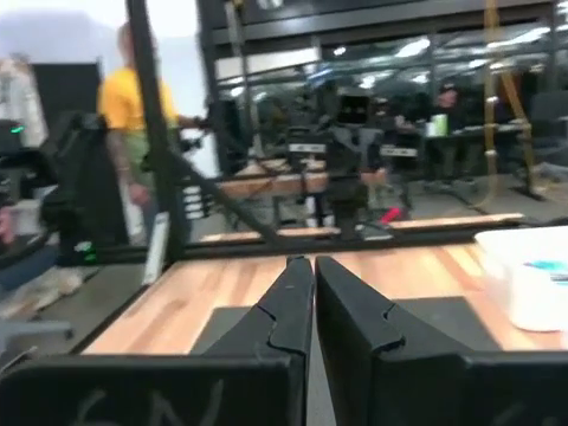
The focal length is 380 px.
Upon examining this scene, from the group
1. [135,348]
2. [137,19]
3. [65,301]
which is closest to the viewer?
[135,348]

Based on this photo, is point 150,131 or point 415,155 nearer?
point 415,155

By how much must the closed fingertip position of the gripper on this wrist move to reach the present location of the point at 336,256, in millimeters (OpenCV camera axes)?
(92, 66, 641)

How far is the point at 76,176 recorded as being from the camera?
2.686 feet

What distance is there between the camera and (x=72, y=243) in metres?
0.83

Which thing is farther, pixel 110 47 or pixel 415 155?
pixel 110 47

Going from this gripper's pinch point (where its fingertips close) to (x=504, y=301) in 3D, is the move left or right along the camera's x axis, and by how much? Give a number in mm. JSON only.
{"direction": "right", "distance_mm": 262}

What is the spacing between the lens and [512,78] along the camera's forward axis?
14.179 feet

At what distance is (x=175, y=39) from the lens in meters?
3.73

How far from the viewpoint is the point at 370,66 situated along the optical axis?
439.6cm

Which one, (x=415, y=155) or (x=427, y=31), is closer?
(x=415, y=155)

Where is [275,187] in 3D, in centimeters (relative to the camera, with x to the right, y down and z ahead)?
(-4.0, -11.7, 176.2)

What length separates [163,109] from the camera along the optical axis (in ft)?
2.42

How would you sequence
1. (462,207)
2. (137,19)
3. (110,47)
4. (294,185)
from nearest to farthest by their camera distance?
(137,19), (294,185), (110,47), (462,207)

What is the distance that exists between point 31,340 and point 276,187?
1699mm

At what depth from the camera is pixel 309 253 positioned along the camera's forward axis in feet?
2.52

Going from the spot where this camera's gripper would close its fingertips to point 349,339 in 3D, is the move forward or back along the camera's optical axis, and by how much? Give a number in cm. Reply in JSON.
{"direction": "back", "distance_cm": 3.6}

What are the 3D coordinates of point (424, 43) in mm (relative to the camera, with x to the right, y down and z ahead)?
(1574, -1905, 4275)

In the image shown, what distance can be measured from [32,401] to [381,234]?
76.6 cm

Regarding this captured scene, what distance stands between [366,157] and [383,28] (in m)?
4.42

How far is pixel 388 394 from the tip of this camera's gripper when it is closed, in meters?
0.05

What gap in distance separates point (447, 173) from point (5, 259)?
422.7 centimetres

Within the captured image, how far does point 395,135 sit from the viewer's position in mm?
537

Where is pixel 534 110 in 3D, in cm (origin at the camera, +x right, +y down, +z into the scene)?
(281.7, -115.1, 428.1)

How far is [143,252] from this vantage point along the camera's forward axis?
84.4cm

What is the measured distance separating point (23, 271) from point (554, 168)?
17.084 feet

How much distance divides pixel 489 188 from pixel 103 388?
529.5cm
